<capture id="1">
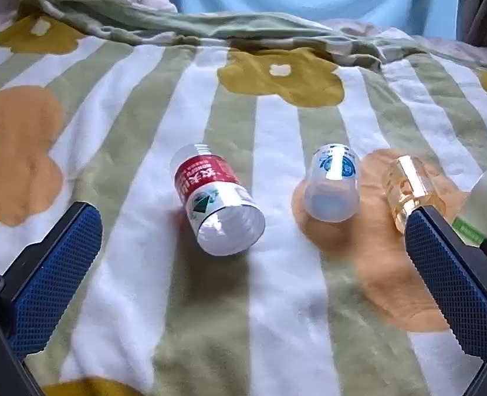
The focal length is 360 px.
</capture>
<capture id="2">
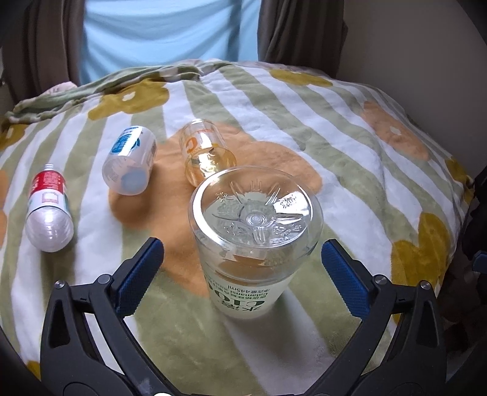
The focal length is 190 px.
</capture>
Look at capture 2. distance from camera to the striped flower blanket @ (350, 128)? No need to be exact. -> 14 inches
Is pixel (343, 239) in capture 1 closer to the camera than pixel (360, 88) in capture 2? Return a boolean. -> true
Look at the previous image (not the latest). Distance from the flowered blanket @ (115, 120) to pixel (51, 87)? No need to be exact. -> 5 inches
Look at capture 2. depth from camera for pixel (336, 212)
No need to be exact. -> 8 inches
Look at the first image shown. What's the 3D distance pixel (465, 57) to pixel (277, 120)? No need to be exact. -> 25 inches
